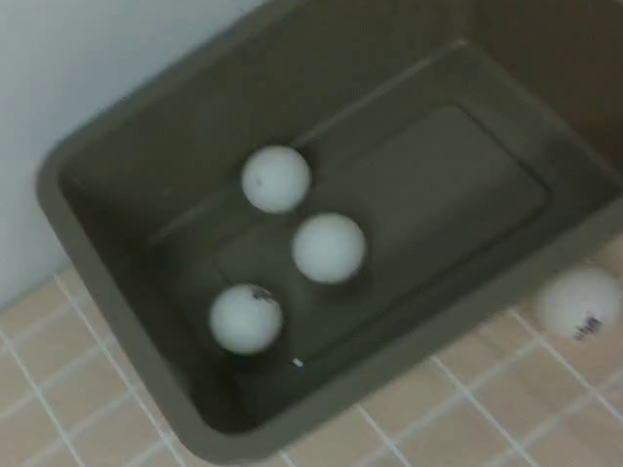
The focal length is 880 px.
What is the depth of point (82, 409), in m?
0.523
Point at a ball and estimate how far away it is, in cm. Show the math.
Location: (277, 169)
Endpoints: (251, 203), (300, 155)
Size in the image = √((300 - 251)² + (203 - 155)²) = 69 px
Real size ≈ 3.9 cm
Distance from the camera = focal length · real size / size in the image = 880 · 3.9 / 69 = 49.7 cm
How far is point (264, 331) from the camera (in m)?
0.478
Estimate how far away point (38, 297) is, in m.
0.565
